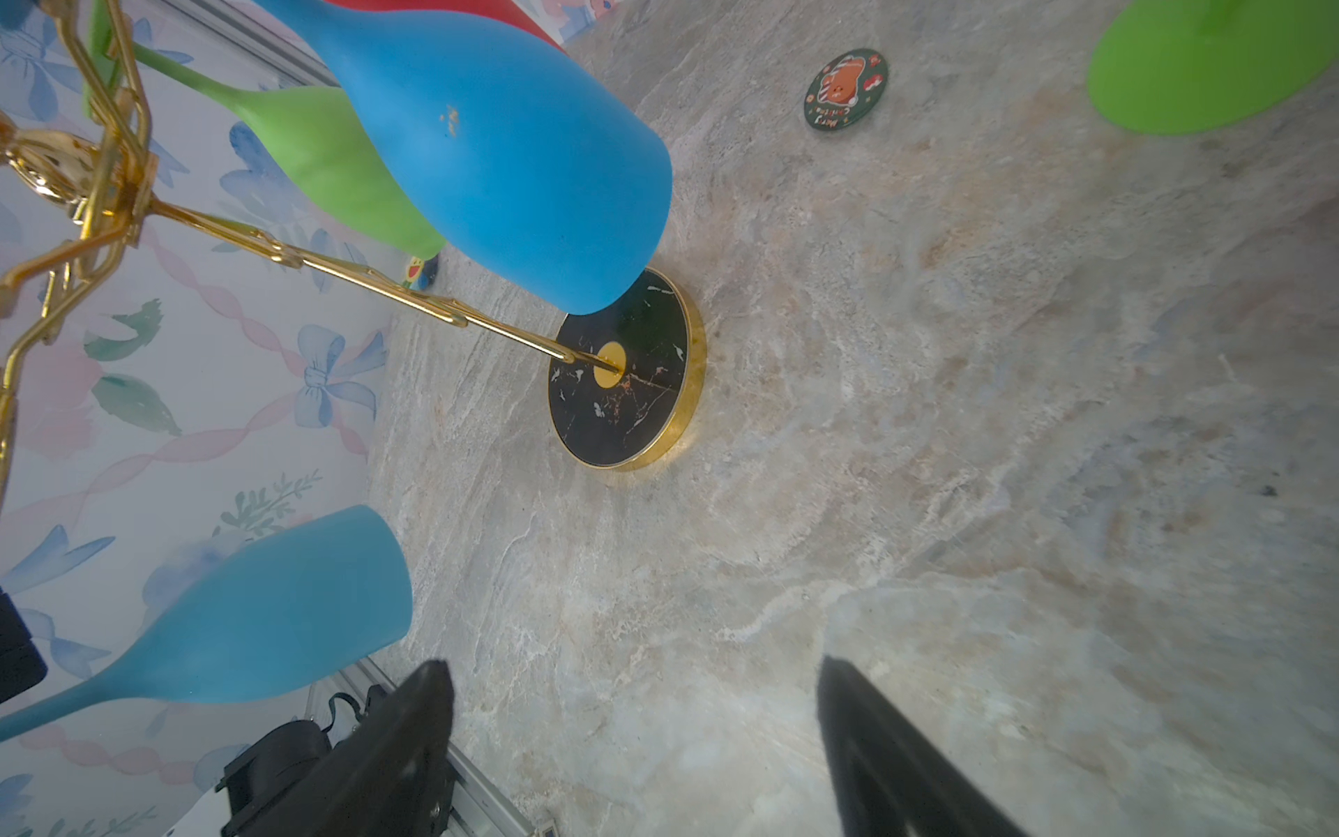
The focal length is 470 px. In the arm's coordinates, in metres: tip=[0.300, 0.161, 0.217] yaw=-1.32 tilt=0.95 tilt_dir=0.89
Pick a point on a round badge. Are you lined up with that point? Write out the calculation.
Round badge: at (844, 94)
Going straight down, the gripper lands at: (876, 597)
Offset right in the picture ≈ 0.020 m (measured parallel to the ground, though from here the point appears left of the landing spot)
Offset up in the picture ≈ 0.282 m
Picture right, in the arm's axes = (cos(yaw), sin(yaw)) = (cos(-1.32), sin(-1.32)) = (0.248, -0.969)
Picture up, in the arm's axes = (-sin(yaw), cos(yaw)) = (0.969, 0.248)
Move = offset right * picture right + offset up * picture up = 0.020 * (0.248, -0.969) + 0.282 * (0.969, 0.248) = (0.278, 0.051) m
New position = tip + move = (0.300, 0.161) + (0.278, 0.051) = (0.578, 0.212) m
Distance to move = sqrt(0.278^2 + 0.051^2) = 0.283 m
Lined up (within 0.02 m)? 0.283 >= 0.02, so no
